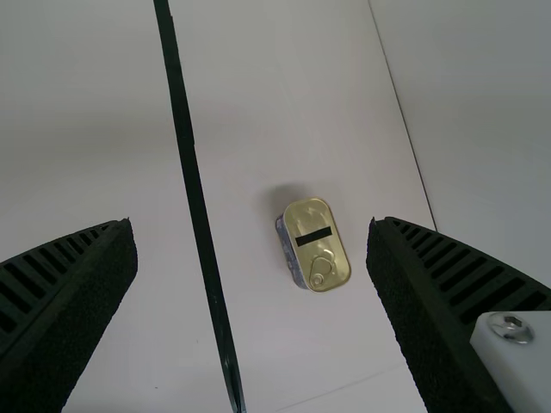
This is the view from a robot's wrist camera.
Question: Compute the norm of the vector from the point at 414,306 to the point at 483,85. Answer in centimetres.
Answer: 38.3 cm

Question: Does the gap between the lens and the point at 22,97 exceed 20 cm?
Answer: Yes

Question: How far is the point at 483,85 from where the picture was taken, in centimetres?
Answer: 36.9 cm

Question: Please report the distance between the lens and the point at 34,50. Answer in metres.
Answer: 0.379 m

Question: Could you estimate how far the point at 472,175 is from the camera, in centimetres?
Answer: 40.2 cm

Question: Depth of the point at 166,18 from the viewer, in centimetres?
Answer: 42.9 cm

